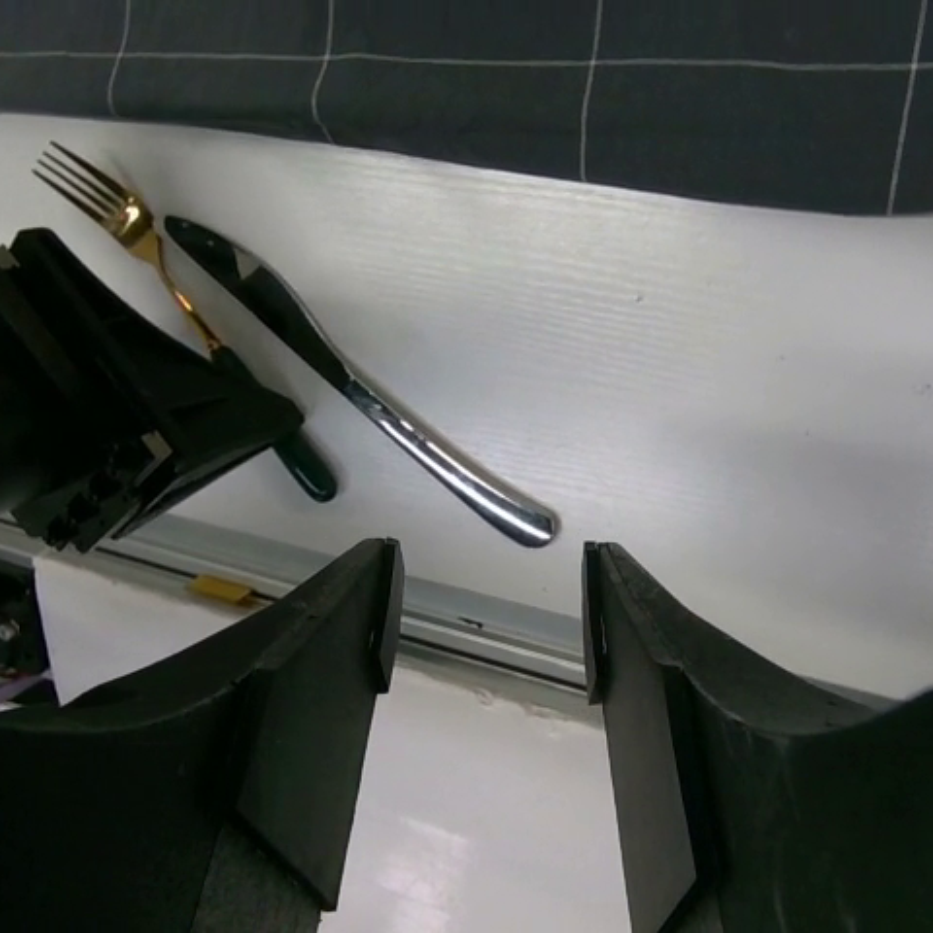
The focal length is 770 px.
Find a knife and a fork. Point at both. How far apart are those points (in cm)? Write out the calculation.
Knife: pixel (240, 271), depth ~ 32.6 cm
Fork: pixel (115, 205), depth ~ 33.8 cm
Offset across the image ~ 6.9 cm
Depth offset = 33.8 - 32.6 = 1.2 cm
Distance = sqrt(offset across the image**2 + depth offset**2) = sqrt(6.9**2 + 1.2**2) = 7.0 cm
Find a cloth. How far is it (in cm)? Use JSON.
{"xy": [809, 105], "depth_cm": 22.9}
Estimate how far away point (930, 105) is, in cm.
21.7
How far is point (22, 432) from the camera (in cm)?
23.7
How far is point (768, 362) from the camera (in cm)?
26.4
